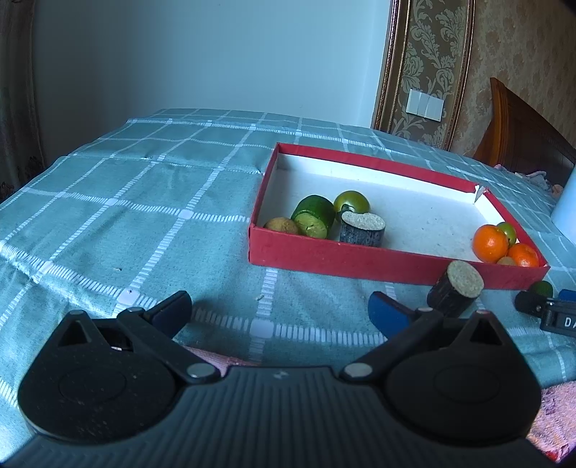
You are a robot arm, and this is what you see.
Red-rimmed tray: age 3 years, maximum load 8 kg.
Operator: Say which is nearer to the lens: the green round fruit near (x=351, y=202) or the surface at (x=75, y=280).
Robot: The surface at (x=75, y=280).
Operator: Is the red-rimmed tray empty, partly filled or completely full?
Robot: Partly filled
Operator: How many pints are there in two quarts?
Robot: There are four pints in two quarts.
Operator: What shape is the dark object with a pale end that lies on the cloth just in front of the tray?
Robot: It is a short cylinder.
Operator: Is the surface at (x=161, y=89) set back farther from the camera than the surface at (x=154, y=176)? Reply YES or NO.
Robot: YES.
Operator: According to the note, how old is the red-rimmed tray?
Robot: The tray is 3 years old.
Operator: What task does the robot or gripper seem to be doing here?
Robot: It seems to be picking up or sorting small items, such as fruit and sushi-like rolls, around a tray.
